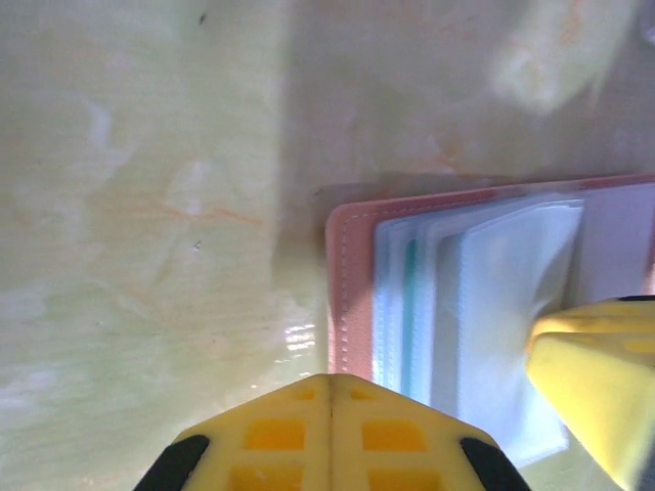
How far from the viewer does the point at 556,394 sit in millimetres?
117

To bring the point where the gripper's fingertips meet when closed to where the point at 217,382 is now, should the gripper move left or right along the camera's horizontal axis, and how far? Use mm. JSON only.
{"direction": "left", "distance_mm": 28}

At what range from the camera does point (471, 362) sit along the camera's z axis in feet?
0.417

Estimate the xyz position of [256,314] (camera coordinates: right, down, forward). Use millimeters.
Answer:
(-17, 17, 98)

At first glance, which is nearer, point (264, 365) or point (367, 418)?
point (367, 418)

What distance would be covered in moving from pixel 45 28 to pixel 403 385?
0.117m

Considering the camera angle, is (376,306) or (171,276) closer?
(171,276)

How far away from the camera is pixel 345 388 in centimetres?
8.2

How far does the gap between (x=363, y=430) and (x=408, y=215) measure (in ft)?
0.196

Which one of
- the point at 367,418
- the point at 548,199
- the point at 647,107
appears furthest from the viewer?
the point at 647,107

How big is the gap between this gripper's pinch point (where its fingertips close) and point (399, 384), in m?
0.033

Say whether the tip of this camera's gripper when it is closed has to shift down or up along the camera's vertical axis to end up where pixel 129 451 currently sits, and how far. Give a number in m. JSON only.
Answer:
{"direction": "down", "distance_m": 0.017}

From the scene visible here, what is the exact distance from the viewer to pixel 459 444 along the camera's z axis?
0.062 meters

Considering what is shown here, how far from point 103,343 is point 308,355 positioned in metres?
0.049

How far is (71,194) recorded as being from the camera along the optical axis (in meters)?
0.075

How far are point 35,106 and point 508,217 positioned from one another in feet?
0.396

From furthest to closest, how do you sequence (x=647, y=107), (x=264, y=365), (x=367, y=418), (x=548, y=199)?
1. (x=647, y=107)
2. (x=548, y=199)
3. (x=264, y=365)
4. (x=367, y=418)

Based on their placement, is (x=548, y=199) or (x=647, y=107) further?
(x=647, y=107)

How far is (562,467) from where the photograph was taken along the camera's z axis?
0.192 m

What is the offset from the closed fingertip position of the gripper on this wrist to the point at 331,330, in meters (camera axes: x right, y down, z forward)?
(0.000, -0.007, 0.014)

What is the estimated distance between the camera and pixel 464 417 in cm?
13.0

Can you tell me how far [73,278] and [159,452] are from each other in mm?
46

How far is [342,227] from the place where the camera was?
10.3cm

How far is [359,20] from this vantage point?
95 millimetres

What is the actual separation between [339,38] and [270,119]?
2.6 centimetres

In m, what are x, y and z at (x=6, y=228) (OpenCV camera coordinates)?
(-0.057, -0.003, 0.071)

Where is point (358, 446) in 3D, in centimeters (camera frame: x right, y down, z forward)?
(0.5, 3.1, 6.3)
